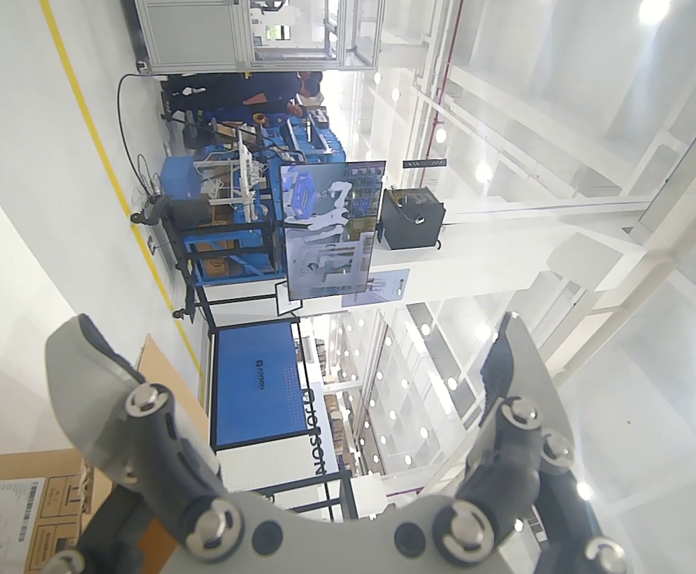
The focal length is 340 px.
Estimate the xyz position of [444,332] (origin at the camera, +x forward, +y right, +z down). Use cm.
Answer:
(874.3, 252.8, 117.9)

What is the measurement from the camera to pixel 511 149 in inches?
300.34

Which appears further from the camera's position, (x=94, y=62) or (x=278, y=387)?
(x=278, y=387)

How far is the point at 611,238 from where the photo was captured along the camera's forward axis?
4.418m

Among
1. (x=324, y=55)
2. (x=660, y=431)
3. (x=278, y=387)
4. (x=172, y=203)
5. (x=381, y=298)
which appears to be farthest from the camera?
(x=660, y=431)

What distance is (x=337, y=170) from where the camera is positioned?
255.1 cm

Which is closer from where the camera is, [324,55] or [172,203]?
[172,203]

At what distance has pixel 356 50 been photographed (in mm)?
3182

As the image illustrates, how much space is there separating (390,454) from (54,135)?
378.80 inches

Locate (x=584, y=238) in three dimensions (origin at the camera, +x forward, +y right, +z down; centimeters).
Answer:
(455.1, 322.9, -66.6)

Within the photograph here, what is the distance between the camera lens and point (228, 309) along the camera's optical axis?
393.2 centimetres

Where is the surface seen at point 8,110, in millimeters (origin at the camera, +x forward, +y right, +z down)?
(1176, -1298, -681)

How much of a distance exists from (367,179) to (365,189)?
3.36 inches

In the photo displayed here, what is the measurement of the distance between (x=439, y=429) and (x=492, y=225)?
20.857ft

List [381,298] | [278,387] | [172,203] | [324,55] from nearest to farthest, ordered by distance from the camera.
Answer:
[172,203], [324,55], [278,387], [381,298]

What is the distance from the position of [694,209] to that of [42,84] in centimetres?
693.9

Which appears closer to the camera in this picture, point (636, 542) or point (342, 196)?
point (342, 196)

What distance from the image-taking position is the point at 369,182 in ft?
8.799

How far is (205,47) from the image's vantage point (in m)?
2.619

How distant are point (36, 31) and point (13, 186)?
31.08 inches

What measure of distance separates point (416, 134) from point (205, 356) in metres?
7.470

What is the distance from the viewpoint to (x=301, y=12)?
2.888 meters

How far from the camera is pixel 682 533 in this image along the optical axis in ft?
18.755
